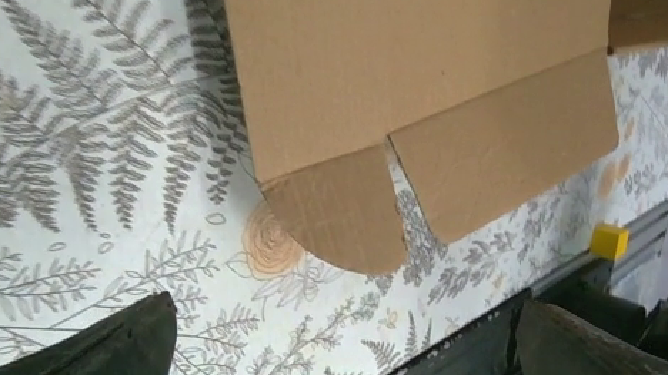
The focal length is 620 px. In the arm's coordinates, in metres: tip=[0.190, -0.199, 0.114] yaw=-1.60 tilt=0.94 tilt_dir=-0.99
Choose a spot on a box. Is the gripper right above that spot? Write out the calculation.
Box: at (426, 22)
Where the gripper would land: (124, 216)
Offset right in the image ≈ 0.120 m
Offset up in the image ≈ 0.061 m
Image right, in the arm's axes = (cos(yaw), sin(yaw)) = (cos(-1.60), sin(-1.60)) = (-0.029, -1.000)
Image up, in the arm's axes = (-sin(yaw), cos(yaw)) = (1.000, -0.029)
Move = offset right × image right + offset up × image up = 0.120 × (-0.029, -1.000) + 0.061 × (1.000, -0.029) = (0.058, -0.122) m
Goal = tip + move = (0.190, -0.199) + (0.058, -0.122) = (0.248, -0.321) m
Distance to move = √(0.058² + (-0.122)²) = 0.135 m
Lined up (within 0.02 m)? 0.135 ≥ 0.02, so no
